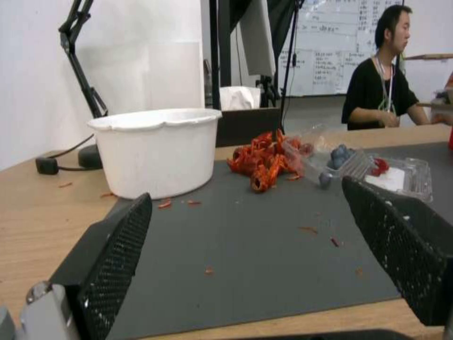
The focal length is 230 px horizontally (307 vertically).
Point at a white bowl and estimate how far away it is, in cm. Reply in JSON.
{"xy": [158, 152], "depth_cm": 32.2}
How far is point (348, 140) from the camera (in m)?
0.649
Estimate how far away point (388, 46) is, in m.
1.601
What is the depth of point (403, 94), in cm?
161.2
